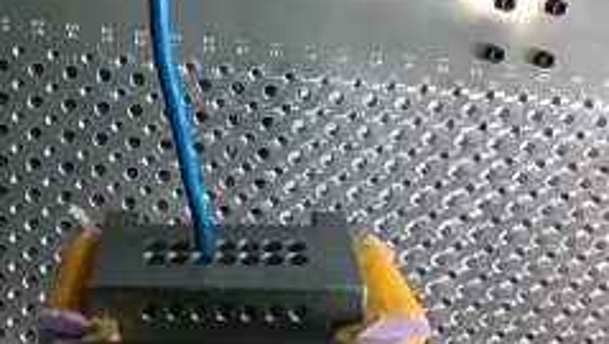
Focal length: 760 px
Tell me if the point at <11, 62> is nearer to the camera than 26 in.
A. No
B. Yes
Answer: B.
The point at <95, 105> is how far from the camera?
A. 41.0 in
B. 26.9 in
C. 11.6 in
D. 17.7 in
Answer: D.
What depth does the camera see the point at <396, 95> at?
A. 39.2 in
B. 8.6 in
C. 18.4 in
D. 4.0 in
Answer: C.
